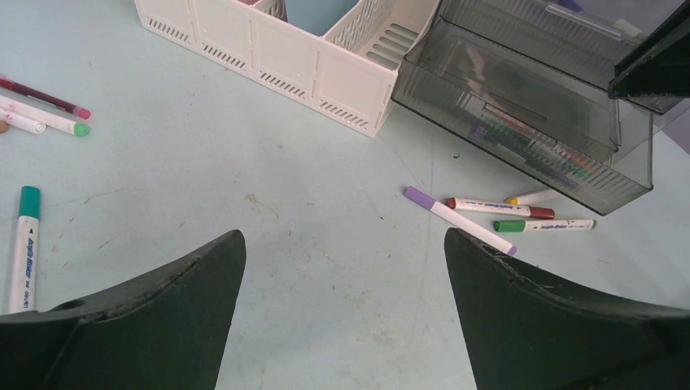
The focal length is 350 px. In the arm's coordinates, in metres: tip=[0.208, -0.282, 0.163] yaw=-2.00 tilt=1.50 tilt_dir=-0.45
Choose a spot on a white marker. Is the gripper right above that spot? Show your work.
White marker: at (415, 195)
Where the gripper would land: (305, 331)
Gap right in the picture ~ 0.104 m
Gap up in the picture ~ 0.136 m
Picture right, in the arm's axes = (cos(yaw), sin(yaw)) = (cos(-2.00), sin(-2.00)) = (-0.416, -0.909)
Picture up, in the arm's axes = (-sin(yaw), cos(yaw)) = (0.909, -0.416)
Move = gap right * picture right + gap up * picture up = 0.104 * (-0.416, -0.909) + 0.136 * (0.909, -0.416) = (0.080, -0.151) m
Target = tip + move = (0.208, -0.282) + (0.080, -0.151) = (0.288, -0.433) m
Length of the move = sqrt(0.080**2 + (-0.151)**2) = 0.171 m
Lined up (within 0.02 m)? 0.171 >= 0.02, so no
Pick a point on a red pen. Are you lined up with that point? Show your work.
Red pen: at (77, 111)
Where the gripper would land: (305, 331)
Gap right in the picture ~ -0.238 m
Gap up in the picture ~ 0.197 m
Picture right, in the arm's axes = (cos(yaw), sin(yaw)) = (cos(-2.00), sin(-2.00)) = (-0.416, -0.909)
Picture up, in the arm's axes = (-sin(yaw), cos(yaw)) = (0.909, -0.416)
Move = gap right * picture right + gap up * picture up = -0.238 * (-0.416, -0.909) + 0.197 * (0.909, -0.416) = (0.278, 0.134) m
Target = tip + move = (0.208, -0.282) + (0.278, 0.134) = (0.486, -0.148) m
Length of the move = sqrt(0.278**2 + 0.134**2) = 0.309 m
Lined up (within 0.02 m)? 0.309 >= 0.02, so no
